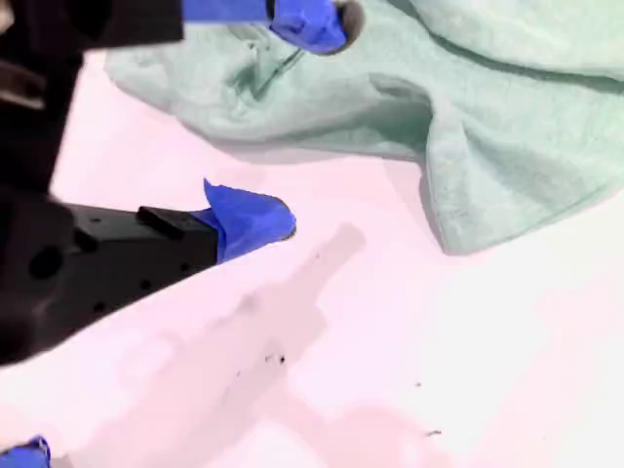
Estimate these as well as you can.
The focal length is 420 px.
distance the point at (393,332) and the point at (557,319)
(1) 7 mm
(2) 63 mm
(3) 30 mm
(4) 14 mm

2

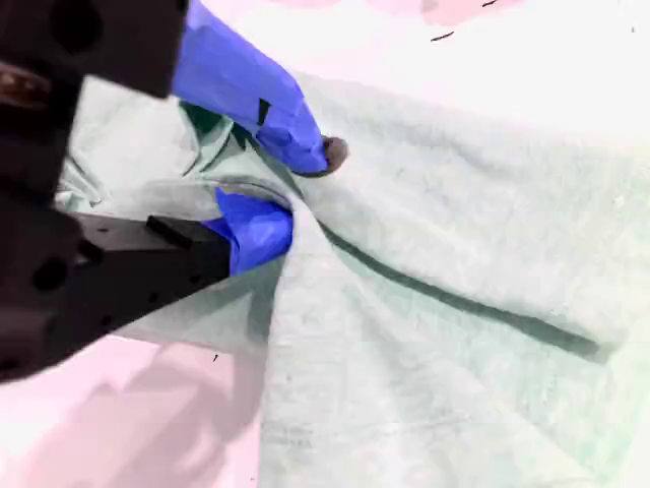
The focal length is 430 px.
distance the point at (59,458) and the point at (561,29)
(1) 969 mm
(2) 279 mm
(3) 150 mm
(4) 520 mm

2

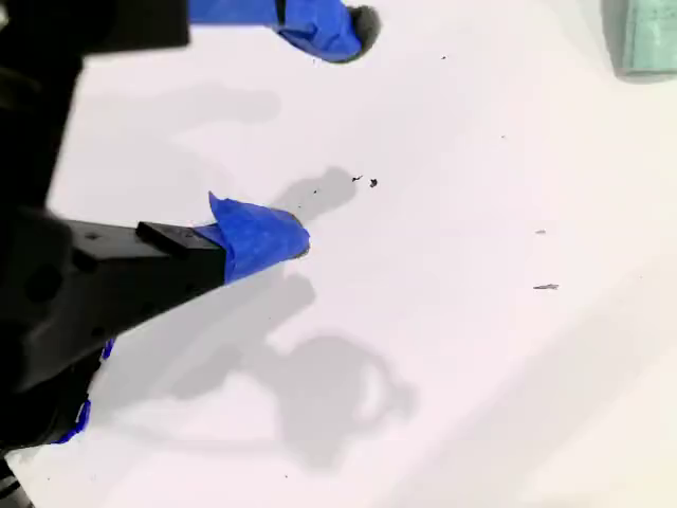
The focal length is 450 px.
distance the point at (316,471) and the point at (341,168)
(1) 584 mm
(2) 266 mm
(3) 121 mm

3

